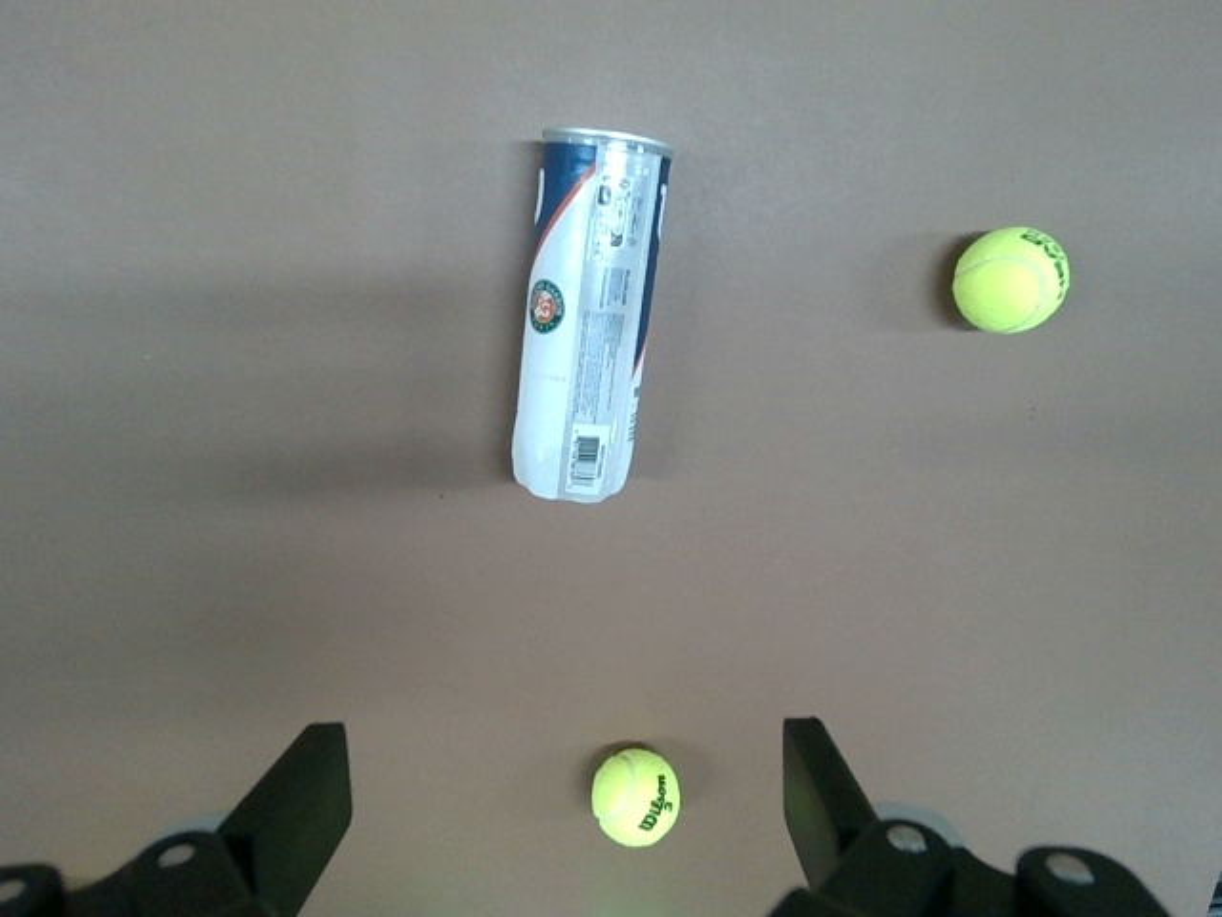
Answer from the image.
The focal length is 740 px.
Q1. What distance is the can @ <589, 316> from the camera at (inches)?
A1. 16.3 inches

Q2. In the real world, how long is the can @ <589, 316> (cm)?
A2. 21.0 centimeters

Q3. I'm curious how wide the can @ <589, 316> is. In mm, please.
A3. 71 millimeters

